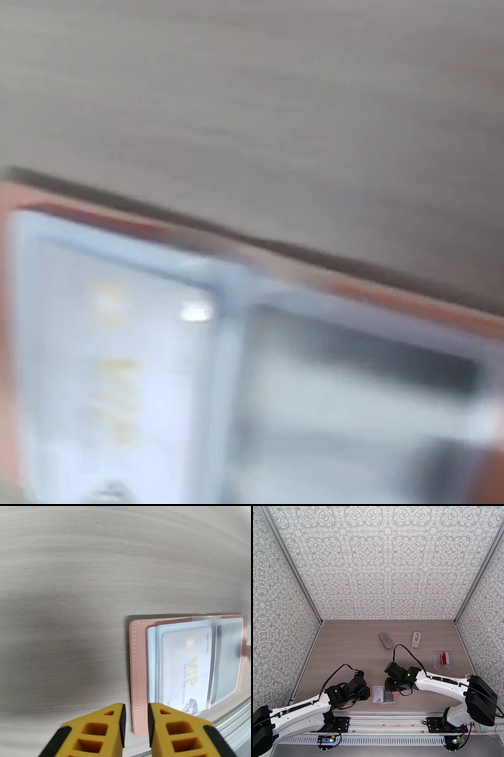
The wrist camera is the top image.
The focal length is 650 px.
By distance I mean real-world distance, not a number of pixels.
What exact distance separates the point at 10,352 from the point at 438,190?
14.0 cm

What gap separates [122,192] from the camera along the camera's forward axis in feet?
0.535

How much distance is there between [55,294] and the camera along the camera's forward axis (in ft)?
0.559

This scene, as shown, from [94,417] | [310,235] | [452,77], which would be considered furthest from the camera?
[94,417]

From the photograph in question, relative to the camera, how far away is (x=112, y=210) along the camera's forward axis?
0.542 feet

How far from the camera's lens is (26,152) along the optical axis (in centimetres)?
17.3

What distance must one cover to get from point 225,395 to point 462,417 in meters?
0.058

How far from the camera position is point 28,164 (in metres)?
0.174

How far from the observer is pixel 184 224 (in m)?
0.157

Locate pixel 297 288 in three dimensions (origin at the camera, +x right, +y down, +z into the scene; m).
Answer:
(0.010, 0.008, 0.147)

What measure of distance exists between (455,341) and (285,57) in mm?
72

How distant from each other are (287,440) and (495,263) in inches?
2.60

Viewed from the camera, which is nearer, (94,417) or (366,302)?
(366,302)

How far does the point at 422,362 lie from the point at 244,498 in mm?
63

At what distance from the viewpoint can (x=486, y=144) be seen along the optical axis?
12.5 cm

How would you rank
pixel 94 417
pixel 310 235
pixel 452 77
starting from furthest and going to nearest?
pixel 94 417 > pixel 310 235 > pixel 452 77

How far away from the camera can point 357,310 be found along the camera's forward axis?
0.141 m

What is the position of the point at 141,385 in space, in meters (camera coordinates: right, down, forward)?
(-0.029, 0.034, 0.163)

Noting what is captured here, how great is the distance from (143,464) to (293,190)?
0.086 m

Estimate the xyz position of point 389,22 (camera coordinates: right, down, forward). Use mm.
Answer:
(28, -48, 127)

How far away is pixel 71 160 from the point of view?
0.167m

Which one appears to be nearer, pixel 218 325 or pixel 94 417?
pixel 218 325

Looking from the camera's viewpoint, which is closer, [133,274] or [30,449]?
[133,274]
